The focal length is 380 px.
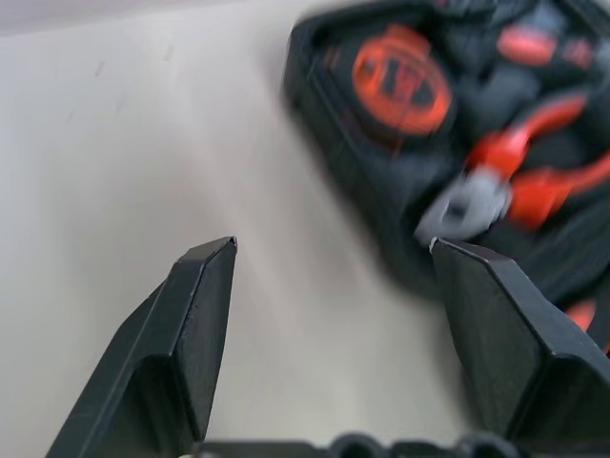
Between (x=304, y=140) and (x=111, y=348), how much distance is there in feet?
0.446

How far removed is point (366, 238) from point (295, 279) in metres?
0.038

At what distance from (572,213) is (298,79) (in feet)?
0.439

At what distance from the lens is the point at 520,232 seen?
0.154 meters

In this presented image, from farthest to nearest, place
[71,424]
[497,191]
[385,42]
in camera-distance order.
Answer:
[385,42] → [497,191] → [71,424]

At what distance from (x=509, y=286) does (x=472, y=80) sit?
143mm

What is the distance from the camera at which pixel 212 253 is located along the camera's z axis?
83 millimetres

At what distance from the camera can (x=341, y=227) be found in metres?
0.166

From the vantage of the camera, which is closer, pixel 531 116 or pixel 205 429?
pixel 205 429

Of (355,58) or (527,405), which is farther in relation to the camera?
(355,58)

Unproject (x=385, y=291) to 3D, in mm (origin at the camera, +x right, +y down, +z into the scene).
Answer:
(34, 26, 158)

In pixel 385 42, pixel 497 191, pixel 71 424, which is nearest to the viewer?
pixel 71 424

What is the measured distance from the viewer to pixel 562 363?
0.059 metres

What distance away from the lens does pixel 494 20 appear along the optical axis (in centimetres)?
19.9

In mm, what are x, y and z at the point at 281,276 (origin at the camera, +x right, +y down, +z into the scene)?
(-9, 18, 151)

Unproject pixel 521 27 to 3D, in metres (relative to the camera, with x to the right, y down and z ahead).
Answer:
(0.118, -0.110, 0.202)

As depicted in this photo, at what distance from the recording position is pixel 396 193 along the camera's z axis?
15.5 centimetres

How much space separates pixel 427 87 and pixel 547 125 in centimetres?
5.9

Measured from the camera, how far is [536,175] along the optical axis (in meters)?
0.162

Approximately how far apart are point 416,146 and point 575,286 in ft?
0.282

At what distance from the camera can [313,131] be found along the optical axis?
0.581 ft

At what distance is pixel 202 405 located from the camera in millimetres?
70

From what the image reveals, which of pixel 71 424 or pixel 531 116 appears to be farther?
pixel 531 116
